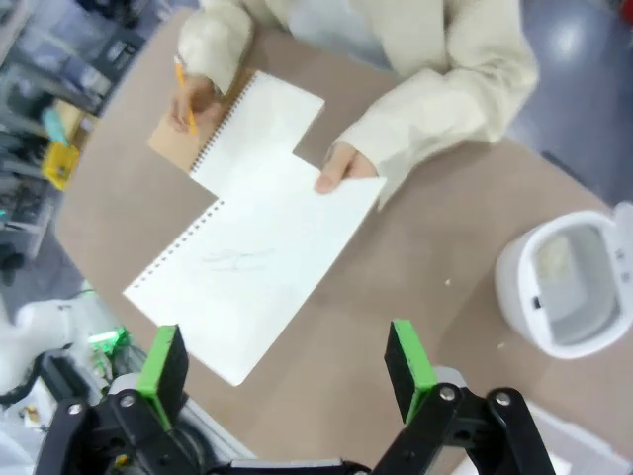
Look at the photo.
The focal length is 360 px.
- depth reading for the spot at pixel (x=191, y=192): 0.561 m
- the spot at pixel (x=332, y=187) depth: 0.341 m
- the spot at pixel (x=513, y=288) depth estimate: 0.310 m
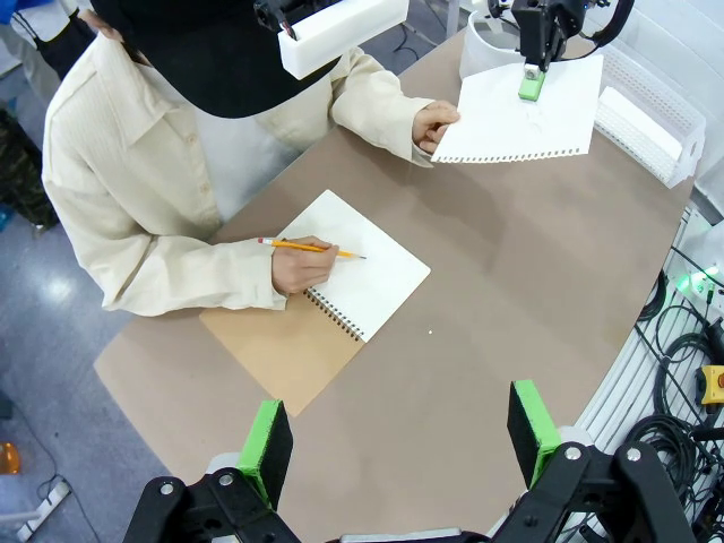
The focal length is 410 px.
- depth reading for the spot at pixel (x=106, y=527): 1.186 m
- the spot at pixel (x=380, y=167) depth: 0.644 m
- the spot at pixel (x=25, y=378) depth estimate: 1.386 m
